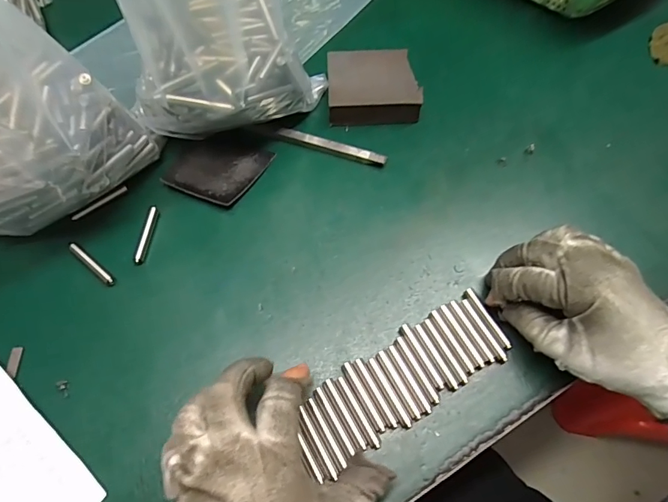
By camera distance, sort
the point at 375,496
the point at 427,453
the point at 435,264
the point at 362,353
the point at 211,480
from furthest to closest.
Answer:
1. the point at 435,264
2. the point at 362,353
3. the point at 427,453
4. the point at 375,496
5. the point at 211,480

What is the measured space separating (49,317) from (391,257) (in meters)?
0.257

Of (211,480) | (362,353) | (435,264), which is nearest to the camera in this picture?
(211,480)

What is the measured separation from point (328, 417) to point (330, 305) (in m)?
0.078

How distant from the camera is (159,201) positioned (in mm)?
361

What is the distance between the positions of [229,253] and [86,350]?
4.74 inches

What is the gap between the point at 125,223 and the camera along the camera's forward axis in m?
0.352

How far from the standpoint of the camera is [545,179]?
14.45 inches

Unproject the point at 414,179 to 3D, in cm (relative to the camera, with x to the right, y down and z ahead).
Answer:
(6.7, -6.0, 36.9)

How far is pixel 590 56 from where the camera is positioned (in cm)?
43.4

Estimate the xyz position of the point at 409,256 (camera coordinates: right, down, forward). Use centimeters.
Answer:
(5.8, 0.4, 33.9)

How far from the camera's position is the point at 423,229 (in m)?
0.349

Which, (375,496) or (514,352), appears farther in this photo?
(514,352)

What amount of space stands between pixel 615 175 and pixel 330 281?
262mm

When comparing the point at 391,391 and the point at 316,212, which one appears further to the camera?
the point at 316,212

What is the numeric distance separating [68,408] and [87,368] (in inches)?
1.03

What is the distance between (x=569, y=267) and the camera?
0.865ft

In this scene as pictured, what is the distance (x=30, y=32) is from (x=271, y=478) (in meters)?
0.304

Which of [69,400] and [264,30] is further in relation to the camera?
[264,30]

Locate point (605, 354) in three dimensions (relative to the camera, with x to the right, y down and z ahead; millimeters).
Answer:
(154, 59, 249)

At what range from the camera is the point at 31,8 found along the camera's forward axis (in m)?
0.459

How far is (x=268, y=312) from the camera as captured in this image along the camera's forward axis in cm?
32.1

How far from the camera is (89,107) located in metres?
0.312
